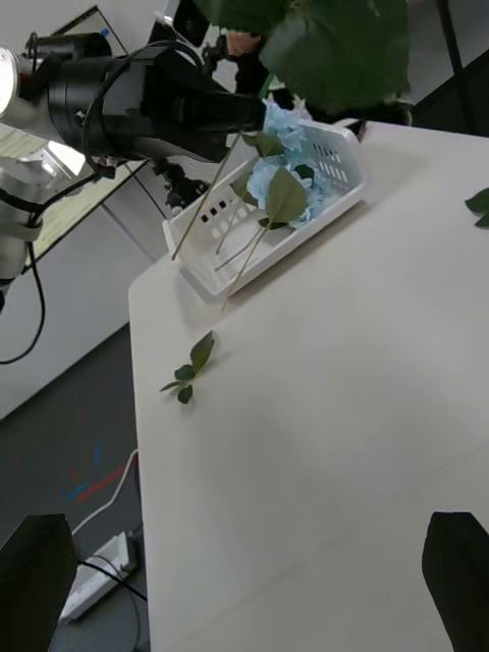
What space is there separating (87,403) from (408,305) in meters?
2.26

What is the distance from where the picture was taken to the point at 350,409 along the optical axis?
444 millimetres

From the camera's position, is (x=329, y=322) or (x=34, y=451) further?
(x=34, y=451)

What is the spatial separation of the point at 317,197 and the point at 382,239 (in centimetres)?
17.0

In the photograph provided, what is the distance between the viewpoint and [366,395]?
1.458ft

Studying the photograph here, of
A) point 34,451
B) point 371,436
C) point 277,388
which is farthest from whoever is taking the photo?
point 34,451

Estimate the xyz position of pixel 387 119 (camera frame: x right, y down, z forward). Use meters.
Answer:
(0.487, -0.682, 1.302)

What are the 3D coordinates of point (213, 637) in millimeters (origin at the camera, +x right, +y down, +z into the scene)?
(-24, 286, 366)

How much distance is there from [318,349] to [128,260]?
2186 mm

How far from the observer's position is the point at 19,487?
220.3cm

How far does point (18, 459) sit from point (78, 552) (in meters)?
1.07

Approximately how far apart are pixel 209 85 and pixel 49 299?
8.151 ft

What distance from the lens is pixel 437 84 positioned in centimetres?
250.3

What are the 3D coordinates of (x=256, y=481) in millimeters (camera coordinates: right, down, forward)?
(19, 174, 451)

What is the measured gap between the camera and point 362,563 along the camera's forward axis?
337mm

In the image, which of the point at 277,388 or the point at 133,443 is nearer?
the point at 277,388

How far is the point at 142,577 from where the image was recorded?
1.35 meters

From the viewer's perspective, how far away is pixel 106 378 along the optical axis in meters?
2.46

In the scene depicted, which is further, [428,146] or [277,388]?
[428,146]

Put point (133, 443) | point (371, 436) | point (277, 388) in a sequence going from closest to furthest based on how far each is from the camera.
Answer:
point (371, 436)
point (277, 388)
point (133, 443)

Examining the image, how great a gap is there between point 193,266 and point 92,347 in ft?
7.24

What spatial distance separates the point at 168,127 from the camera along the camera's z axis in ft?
1.03

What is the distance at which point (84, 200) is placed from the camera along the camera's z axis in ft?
6.33
